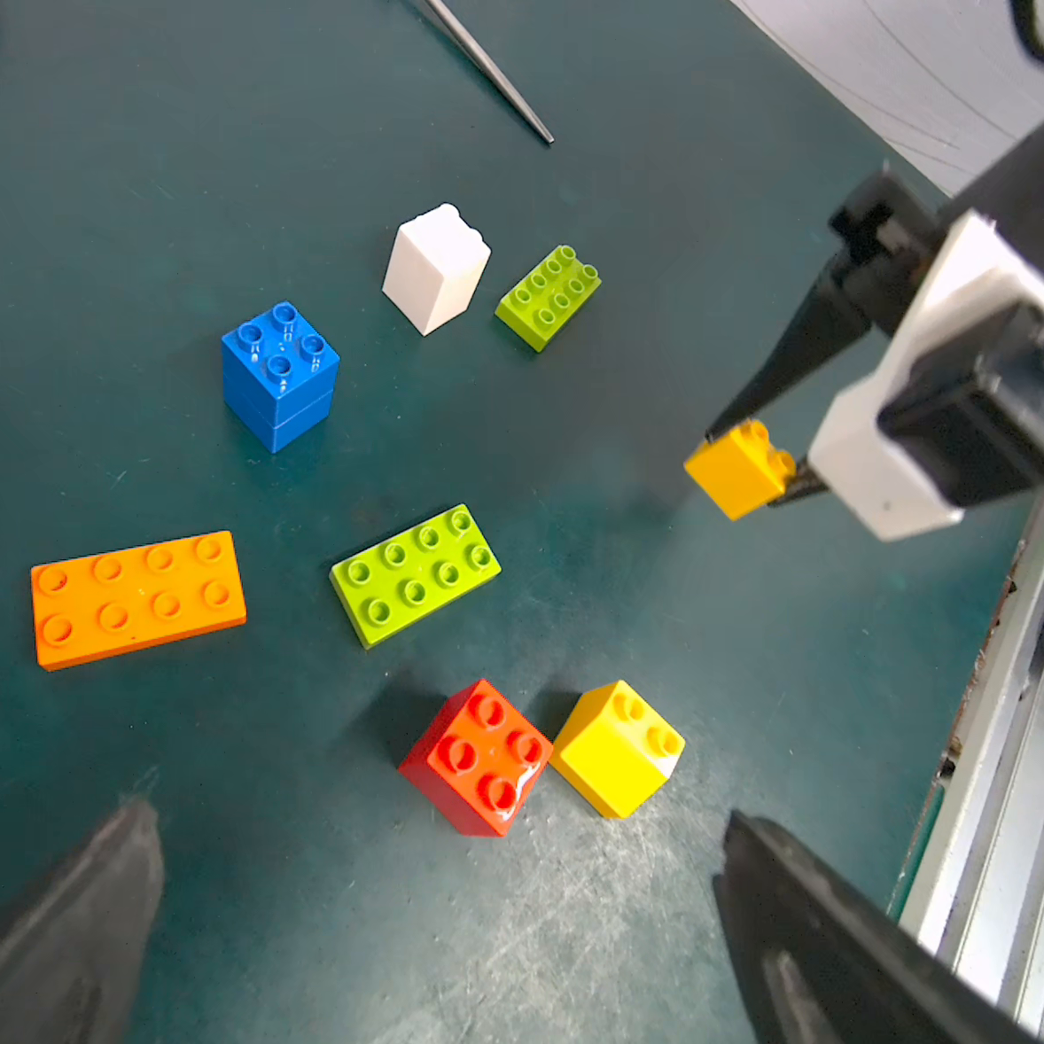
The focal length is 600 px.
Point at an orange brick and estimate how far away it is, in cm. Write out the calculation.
Pixel: (128, 600)
Opposite edges: (125, 550), (145, 648)
Apparent size = √((145 − 125)² + (648 − 550)²) = 100 px
Actual size ≈ 3.3 cm
Depth = focal length × actual size ÷ apparent size = 600 × 3.3 ÷ 100 = 19.8 cm
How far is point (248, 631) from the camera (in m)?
0.214
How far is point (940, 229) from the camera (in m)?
0.196
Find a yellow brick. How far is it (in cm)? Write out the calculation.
Pixel: (619, 744)
Opposite edges: (575, 787), (652, 710)
Apparent size = √((652 − 575)² + (787 − 710)²) = 109 px
Actual size ≈ 3.9 cm
Depth = focal length × actual size ÷ apparent size = 600 × 3.9 ÷ 109 = 21.5 cm
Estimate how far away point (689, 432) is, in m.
0.317
